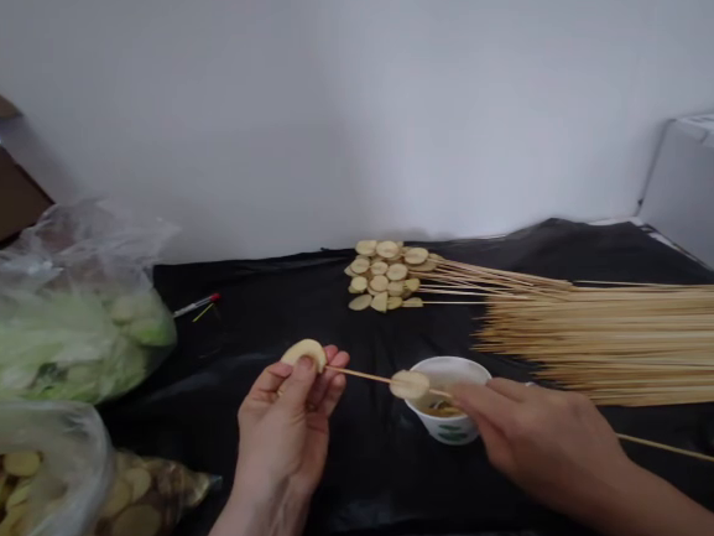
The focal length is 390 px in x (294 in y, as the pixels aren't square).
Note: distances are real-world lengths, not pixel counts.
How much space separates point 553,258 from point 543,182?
6.92 inches

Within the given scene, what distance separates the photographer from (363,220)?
2.194ft

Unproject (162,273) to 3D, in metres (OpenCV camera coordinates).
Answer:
(-0.365, 0.012, 0.765)

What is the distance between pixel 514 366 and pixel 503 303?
0.113 m

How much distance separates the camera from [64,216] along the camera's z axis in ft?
1.386

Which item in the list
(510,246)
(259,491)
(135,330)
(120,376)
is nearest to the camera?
(259,491)

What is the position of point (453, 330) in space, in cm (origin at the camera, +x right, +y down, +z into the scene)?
(12.2, 10.3, 47.9)

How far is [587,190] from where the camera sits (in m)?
0.625

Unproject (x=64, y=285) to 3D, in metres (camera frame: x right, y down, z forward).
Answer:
(-0.305, 0.023, 0.432)

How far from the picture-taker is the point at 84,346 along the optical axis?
16.73 inches

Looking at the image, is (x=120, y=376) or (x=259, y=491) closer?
(x=259, y=491)

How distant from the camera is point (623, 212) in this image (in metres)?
0.633

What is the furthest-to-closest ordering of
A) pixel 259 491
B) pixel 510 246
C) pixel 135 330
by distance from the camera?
pixel 510 246 > pixel 135 330 > pixel 259 491

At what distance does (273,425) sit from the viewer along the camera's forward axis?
28.7 centimetres

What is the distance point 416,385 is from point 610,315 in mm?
275

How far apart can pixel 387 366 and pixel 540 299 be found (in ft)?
0.740

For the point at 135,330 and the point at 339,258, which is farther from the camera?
the point at 339,258

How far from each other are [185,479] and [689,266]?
66.9 centimetres

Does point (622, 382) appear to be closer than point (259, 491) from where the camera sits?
No

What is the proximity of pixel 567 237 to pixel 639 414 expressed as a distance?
1.256 feet

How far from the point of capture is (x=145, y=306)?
0.486m

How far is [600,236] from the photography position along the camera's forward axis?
60.8 centimetres

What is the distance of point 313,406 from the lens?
338 millimetres
